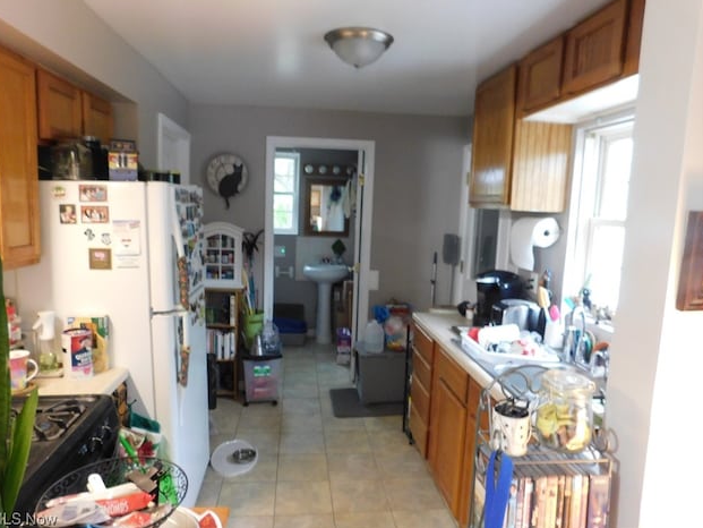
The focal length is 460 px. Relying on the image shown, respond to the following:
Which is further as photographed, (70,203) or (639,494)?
(70,203)

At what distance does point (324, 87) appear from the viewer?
3049 mm

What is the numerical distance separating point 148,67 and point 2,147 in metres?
1.29

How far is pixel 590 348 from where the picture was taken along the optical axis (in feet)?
6.55

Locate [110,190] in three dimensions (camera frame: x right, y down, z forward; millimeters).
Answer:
(-939, -284, 1778)

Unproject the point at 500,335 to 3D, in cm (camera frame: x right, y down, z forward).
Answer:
(70, 33, 214)

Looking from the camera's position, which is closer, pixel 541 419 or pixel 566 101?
pixel 541 419

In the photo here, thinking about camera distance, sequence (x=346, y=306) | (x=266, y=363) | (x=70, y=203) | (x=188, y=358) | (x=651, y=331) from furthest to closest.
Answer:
(x=346, y=306), (x=266, y=363), (x=188, y=358), (x=70, y=203), (x=651, y=331)

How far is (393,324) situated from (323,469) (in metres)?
1.28

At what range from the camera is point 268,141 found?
12.3ft

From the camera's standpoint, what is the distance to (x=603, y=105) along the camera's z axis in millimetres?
2009

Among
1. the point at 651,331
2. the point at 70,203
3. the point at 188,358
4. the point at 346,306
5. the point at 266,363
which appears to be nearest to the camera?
the point at 651,331

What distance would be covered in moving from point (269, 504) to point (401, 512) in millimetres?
673

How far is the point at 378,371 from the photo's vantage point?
3.48 meters

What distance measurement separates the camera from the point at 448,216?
13.0 ft

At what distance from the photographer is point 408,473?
2.68 metres

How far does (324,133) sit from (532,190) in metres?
1.95

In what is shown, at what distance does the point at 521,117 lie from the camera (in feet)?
7.46

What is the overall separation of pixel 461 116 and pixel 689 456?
3.13 metres

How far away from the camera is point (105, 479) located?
121cm

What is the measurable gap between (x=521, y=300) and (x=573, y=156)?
0.78 m

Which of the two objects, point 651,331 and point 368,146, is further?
point 368,146

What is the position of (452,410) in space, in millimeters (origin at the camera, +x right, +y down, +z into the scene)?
(488, 710, 2226)
